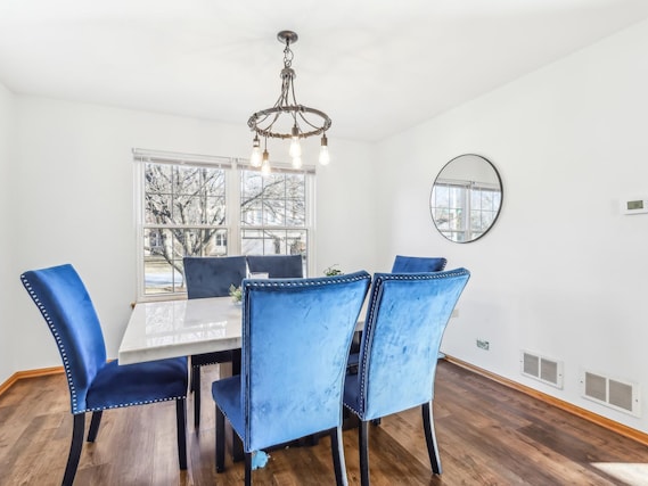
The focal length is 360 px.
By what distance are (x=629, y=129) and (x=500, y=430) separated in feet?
6.50

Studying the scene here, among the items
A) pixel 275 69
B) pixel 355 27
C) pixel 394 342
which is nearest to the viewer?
pixel 394 342

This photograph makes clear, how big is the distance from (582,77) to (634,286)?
54.3 inches

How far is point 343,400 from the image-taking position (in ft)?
5.63

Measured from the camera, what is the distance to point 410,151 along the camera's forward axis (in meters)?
3.92

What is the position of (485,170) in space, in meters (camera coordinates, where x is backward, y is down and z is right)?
(-3.04, -0.62, 1.37)

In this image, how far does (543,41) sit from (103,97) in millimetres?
3357

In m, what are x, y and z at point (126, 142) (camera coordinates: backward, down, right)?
(-3.28, -0.93, -1.84)

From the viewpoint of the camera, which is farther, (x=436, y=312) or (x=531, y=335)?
(x=531, y=335)

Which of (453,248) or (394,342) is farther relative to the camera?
(453,248)

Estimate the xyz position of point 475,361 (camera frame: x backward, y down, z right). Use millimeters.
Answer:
(-3181, 1054, 1346)

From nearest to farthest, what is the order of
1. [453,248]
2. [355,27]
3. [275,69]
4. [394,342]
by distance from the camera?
[394,342] → [355,27] → [275,69] → [453,248]

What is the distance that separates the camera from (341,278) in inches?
52.6

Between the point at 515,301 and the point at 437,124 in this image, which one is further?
the point at 437,124

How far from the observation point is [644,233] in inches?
82.8

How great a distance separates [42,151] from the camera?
3.01 metres

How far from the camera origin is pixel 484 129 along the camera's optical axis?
10.1ft

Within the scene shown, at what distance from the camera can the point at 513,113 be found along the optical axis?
9.30 feet

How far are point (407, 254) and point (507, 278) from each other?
1215 mm

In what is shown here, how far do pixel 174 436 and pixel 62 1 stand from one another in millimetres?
2462

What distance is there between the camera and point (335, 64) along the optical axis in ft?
8.11

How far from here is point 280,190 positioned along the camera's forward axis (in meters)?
4.02

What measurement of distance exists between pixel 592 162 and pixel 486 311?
1.38 meters
